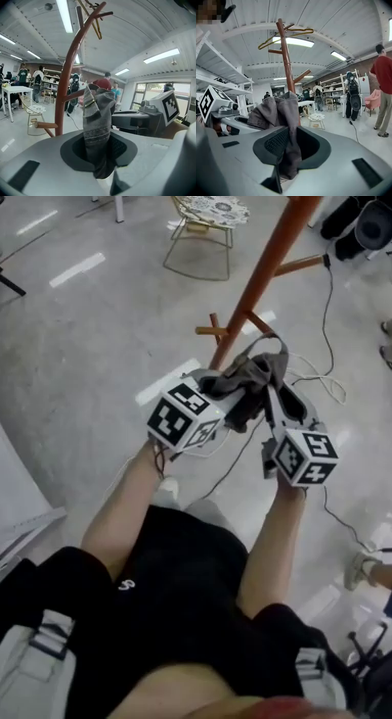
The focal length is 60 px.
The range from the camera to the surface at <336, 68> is 11 ft.
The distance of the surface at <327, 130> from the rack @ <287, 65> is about 6 ft.
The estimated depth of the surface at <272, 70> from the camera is 11 ft.
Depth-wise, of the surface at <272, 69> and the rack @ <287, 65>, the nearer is the rack @ <287, 65>.
